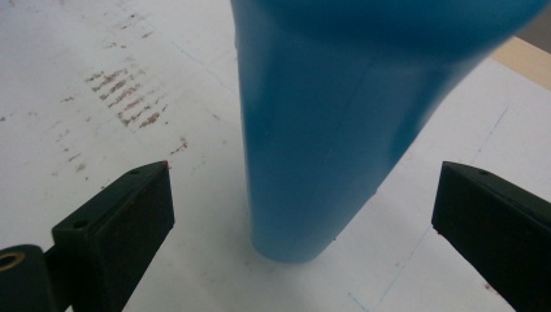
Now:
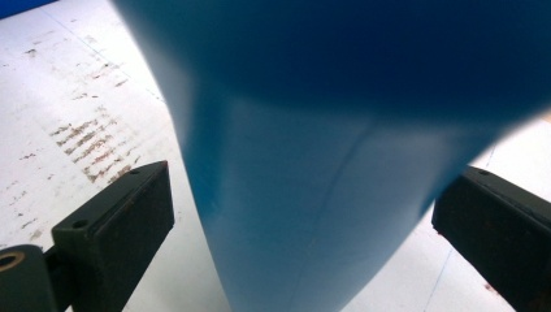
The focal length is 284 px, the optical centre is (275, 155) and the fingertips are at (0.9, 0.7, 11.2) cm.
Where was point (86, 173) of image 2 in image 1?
[120, 117]
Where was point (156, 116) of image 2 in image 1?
[181, 69]
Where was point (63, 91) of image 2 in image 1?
[93, 40]
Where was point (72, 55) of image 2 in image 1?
[99, 4]
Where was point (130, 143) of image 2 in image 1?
[158, 93]
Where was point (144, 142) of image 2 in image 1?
[171, 92]
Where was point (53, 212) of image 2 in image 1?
[94, 150]
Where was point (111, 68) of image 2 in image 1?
[137, 19]
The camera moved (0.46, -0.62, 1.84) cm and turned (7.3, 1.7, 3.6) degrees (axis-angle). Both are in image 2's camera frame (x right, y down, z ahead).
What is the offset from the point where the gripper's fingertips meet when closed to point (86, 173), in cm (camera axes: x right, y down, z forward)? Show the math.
In image 1: (120, 117)
Lens distortion: small
Without the rotation = (120, 117) rotated by (-7.3, -1.7, -3.6) degrees = (109, 163)
Parallax in x = 109 - 86 = 23 px
Pixels from centre = 109 - 275 = -166 px
Depth = (focal length * move right - pixels from centre * move ahead) / parallax = (284 * 0.46 - (-166) * 1.84) / 23 = (130.64 - (-305.44)) / 23 = 436.08 / 23 = 19.0 cm
Right of the camera ≈ -12.8 cm
Down from the camera ≈ 1.2 cm
Offset = (right, down, depth) - fingertips = (-12.8, 1.2, 19.0) - (0.9, 0.7, 11.2) = (-13.7, 0.5, 7.8) cm
If I closed now, would that point be between the fingertips? no
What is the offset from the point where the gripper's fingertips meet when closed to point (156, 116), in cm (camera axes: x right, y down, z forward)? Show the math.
In image 1: (181, 69)
Lens distortion: small
Without the rotation = (181, 69) rotated by (-7.3, -1.7, -3.6) degrees = (170, 113)
Parallax in x = 170 - 156 = 14 px
Pixels from centre = 170 - 275 = -105 px
Depth = (focal length * move right - pixels from centre * move ahead) / parallax = (284 * 0.46 - (-105) * 1.84) / 14 = (130.64 - (-193.2)) / 14 = 323.84 / 14 = 23.1 cm
Right of the camera = (x - centre x) * depth / focal length = (156 - 275) * 23.1 / 284 = -9.7 cm
Down from the camera = (y - centre y) * depth / focal length = (116 - 155) * 23.1 / 284 = -3.2 cm
Offset = (right, down, depth) - fingertips = (-9.7, -3.2, 23.1) - (0.9, 0.7, 11.2) = (-10.6, -3.9, 11.9) cm
If I closed now, would that point be between the fingertips? no
